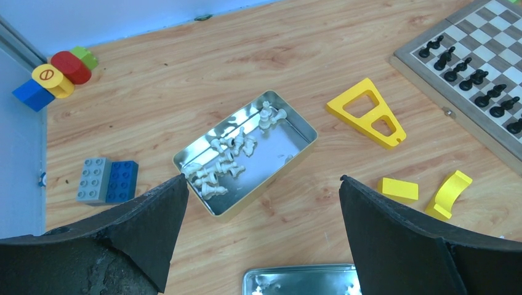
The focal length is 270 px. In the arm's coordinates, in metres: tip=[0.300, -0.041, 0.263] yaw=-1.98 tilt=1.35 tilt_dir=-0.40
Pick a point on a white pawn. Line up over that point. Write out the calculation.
White pawn: at (240, 138)
Spot straight below the gripper: (273, 241)
Gap right in the image ≈ -0.052 m
Gap up in the image ≈ 0.158 m
Image right, in the arm's axes = (cos(yaw), sin(yaw)) = (cos(-1.98), sin(-1.98)) = (-0.398, -0.917)
Image up, in the arm's axes = (-sin(yaw), cos(yaw)) = (0.917, -0.398)
Move = gap right * image right + gap up * image up = -0.052 * (-0.398, -0.917) + 0.158 * (0.917, -0.398) = (0.166, -0.015) m
Goal = tip + move = (0.300, -0.041) + (0.166, -0.015) = (0.466, -0.056) m
Distance to move = sqrt(0.166^2 + (-0.015)^2) = 0.167 m
Lined up already (within 0.02 m)? 0.167 >= 0.02, so no
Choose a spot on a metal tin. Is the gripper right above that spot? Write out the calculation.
Metal tin: at (287, 141)
Spot straight below the gripper: (273, 241)
Gap right in the image ≈ 0.023 m
Gap up in the image ≈ 0.157 m
Image right, in the arm's axes = (cos(yaw), sin(yaw)) = (cos(-1.98), sin(-1.98)) = (-0.398, -0.917)
Image up, in the arm's axes = (-sin(yaw), cos(yaw)) = (0.917, -0.398)
Move = gap right * image right + gap up * image up = 0.023 * (-0.398, -0.917) + 0.157 * (0.917, -0.398) = (0.135, -0.084) m
Goal = tip + move = (0.300, -0.041) + (0.135, -0.084) = (0.435, -0.125) m
Distance to move = sqrt(0.135^2 + (-0.084)^2) = 0.159 m
Lined up (within 0.02 m)? 0.159 >= 0.02, so no
